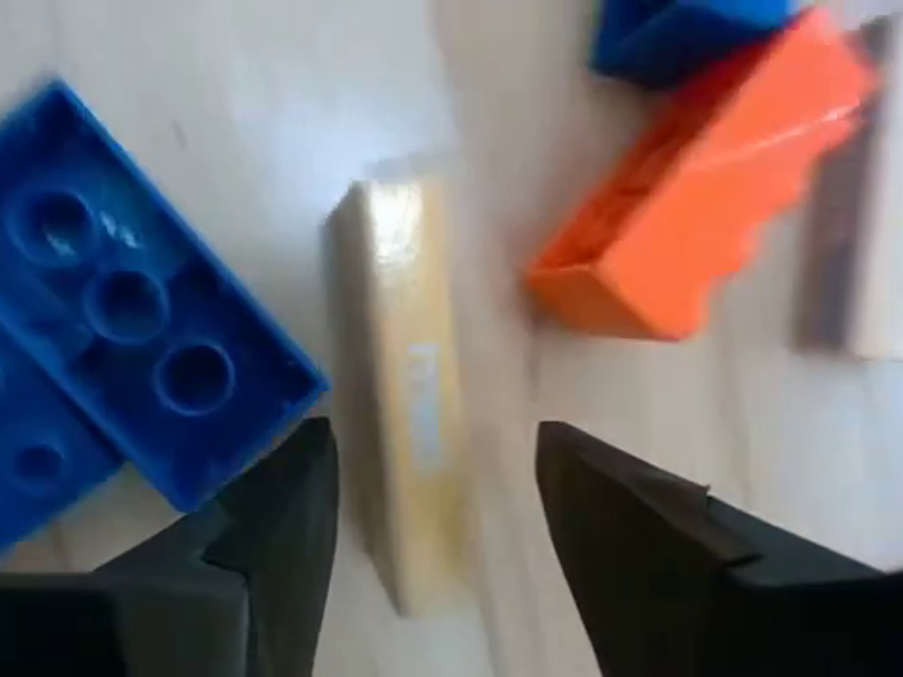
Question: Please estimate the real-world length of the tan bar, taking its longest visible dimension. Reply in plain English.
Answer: About 77mm, I think.

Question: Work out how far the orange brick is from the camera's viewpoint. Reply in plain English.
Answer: About 108mm from the camera.

